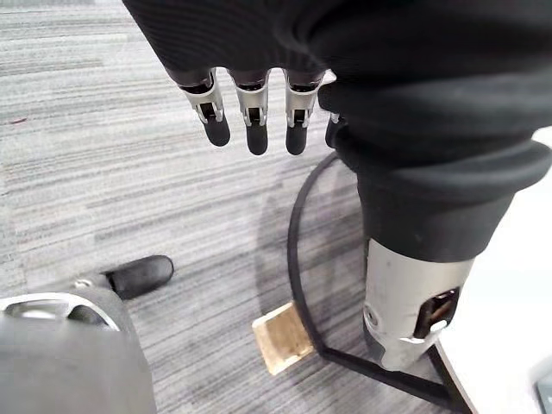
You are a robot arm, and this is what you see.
Which of point (349, 285) and point (18, 282) is at the greater distance from the camera? Answer: point (349, 285)
Depth of point (89, 216) from the viewer in metres? Answer: 0.485
What depth does the camera see point (172, 47) at in metres? Answer: 0.080
How distant is point (138, 101) from point (89, 216) in metres? Answer: 0.268
Is point (138, 101) nearer than 1 metre to the camera or not? (yes/no) Answer: yes
